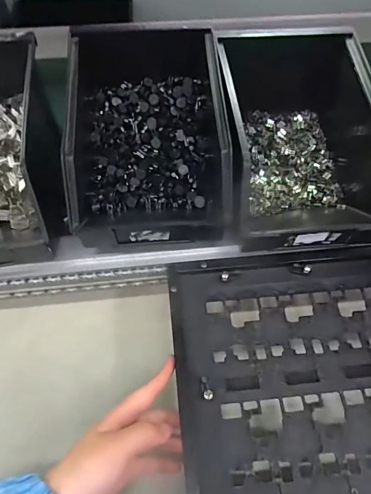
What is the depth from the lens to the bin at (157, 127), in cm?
39.0
